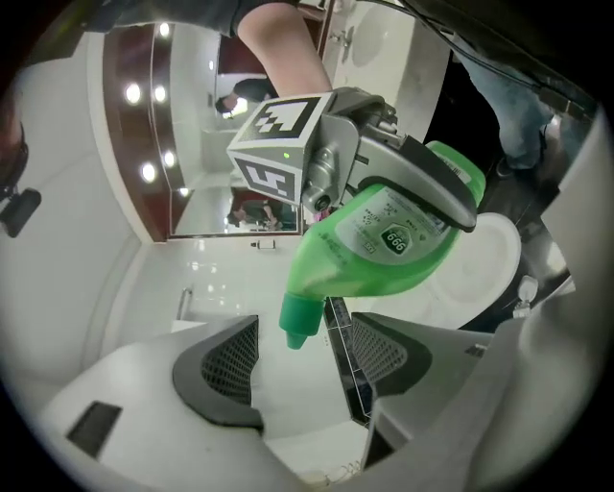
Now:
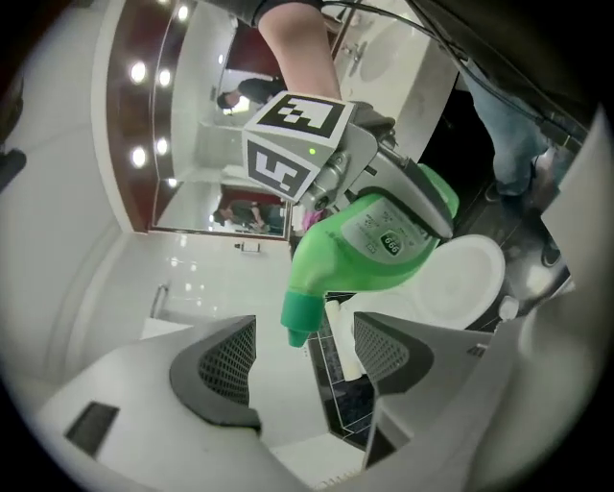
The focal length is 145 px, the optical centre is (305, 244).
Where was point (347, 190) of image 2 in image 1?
[347, 185]
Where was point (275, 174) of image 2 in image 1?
moved
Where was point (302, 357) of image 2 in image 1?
[323, 346]
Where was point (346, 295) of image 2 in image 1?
hidden
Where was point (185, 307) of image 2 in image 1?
[209, 307]
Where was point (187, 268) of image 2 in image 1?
[208, 271]
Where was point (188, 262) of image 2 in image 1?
[208, 265]
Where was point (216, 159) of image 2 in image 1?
[223, 163]
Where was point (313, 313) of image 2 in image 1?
moved
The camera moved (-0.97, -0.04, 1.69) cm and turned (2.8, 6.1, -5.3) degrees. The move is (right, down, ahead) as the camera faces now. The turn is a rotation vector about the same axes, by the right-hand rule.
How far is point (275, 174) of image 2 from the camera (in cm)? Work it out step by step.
Match in image 1: it moved, so can't triangulate
Depth by eye ~ 12.4 cm
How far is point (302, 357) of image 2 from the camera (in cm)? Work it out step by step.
Match in image 1: (323, 346)
Lens distortion: too large to triangulate
Depth by eye ~ 58.6 cm
